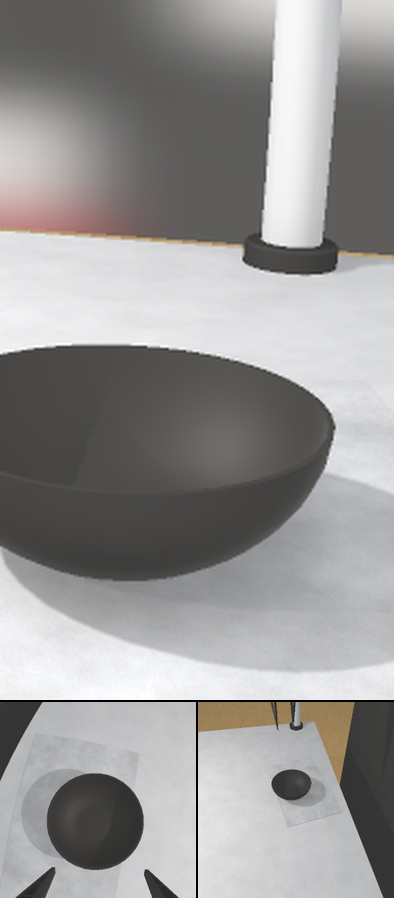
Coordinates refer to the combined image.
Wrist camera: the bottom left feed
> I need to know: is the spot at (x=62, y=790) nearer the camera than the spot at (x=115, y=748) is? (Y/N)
Y
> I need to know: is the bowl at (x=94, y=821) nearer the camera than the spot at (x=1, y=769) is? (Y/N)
Y
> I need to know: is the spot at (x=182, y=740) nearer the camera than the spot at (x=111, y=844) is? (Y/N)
N
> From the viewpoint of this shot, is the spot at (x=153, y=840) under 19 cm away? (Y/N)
N
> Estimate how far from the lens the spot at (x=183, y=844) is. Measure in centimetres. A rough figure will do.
46 cm
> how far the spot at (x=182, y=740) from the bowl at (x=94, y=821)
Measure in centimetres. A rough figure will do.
32 cm
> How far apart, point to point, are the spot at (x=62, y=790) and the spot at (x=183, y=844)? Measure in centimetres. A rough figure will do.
30 cm
